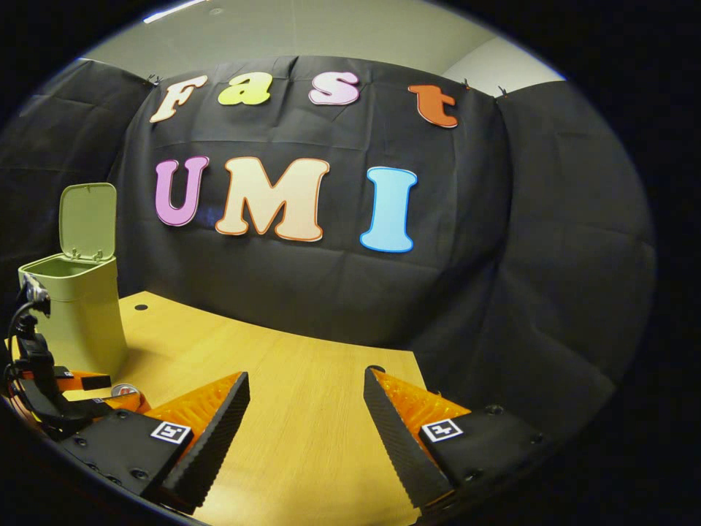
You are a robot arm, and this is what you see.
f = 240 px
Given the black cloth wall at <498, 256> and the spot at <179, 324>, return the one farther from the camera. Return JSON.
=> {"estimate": "black cloth wall at <498, 256>"}
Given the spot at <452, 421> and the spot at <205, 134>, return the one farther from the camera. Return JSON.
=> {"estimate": "spot at <205, 134>"}
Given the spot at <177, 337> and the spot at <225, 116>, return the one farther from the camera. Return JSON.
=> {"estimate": "spot at <225, 116>"}
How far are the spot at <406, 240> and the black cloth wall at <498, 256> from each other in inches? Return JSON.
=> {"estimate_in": 14.0}
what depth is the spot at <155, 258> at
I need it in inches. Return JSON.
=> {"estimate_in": 28.9}
